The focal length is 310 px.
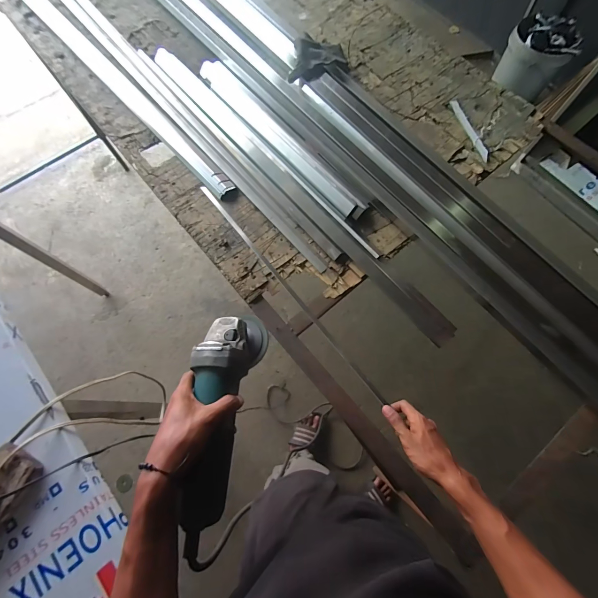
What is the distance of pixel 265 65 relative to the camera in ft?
2.901

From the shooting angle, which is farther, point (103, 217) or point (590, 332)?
point (103, 217)

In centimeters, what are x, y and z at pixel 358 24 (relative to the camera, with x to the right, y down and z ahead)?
(18.0, -82.7, 95.1)

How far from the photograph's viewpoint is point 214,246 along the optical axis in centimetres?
72.4

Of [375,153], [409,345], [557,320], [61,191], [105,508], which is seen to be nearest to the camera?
[105,508]

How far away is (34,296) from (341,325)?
146.4cm

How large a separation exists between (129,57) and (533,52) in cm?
173.5

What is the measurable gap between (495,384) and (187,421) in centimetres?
124.1

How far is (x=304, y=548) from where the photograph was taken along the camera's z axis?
33.2 centimetres

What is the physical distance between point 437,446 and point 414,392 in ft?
3.006

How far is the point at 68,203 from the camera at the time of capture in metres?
1.676

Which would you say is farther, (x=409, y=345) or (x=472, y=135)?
(x=409, y=345)

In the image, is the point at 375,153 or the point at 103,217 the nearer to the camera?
the point at 375,153

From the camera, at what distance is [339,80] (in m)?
0.862

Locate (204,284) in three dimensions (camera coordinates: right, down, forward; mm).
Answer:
(-466, -68, 1541)

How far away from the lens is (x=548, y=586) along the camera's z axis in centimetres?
33.5

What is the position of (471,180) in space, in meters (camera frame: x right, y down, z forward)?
(0.423, -0.290, 0.768)

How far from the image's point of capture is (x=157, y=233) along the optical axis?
164.7 centimetres

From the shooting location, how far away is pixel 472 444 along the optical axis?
1216mm

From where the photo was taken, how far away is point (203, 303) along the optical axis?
1.507m

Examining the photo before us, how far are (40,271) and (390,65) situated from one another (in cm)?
174.6

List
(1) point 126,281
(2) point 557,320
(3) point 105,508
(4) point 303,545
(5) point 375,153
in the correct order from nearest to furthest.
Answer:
(4) point 303,545 → (3) point 105,508 → (2) point 557,320 → (5) point 375,153 → (1) point 126,281

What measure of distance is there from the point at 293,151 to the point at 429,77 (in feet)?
1.520
